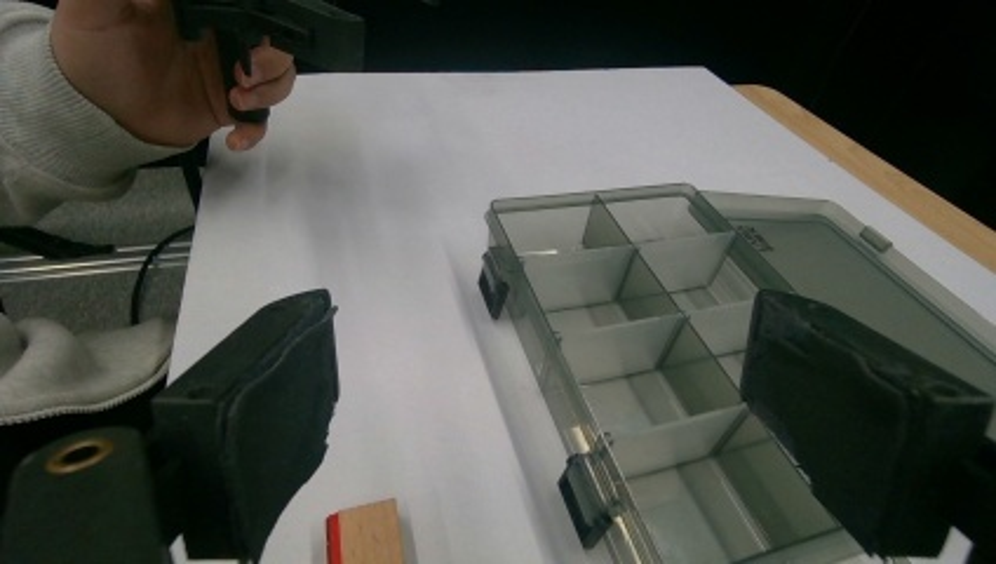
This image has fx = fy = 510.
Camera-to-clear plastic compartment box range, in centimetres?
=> 27.6
